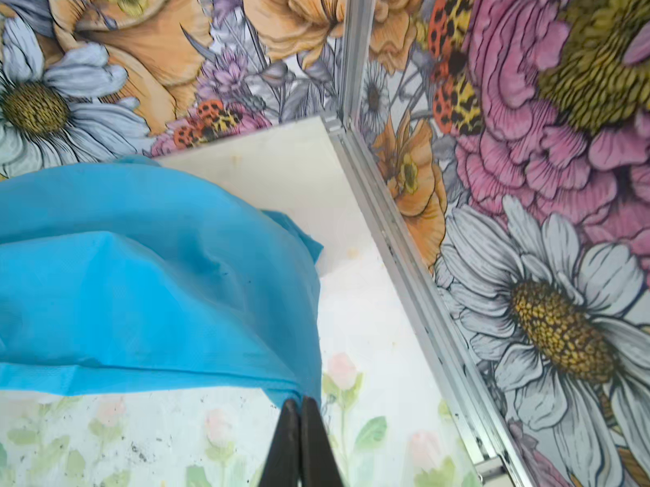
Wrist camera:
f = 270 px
Along the camera's viewing axis, point x=622, y=46 is 21 cm out.
In this image, the depth of point x=48, y=46 is roughly 38 cm.
Given point x=75, y=19 and point x=492, y=21, the farther one from the lens is point x=75, y=19.
The distance from the camera to point x=155, y=20 comes out to 41 cm.
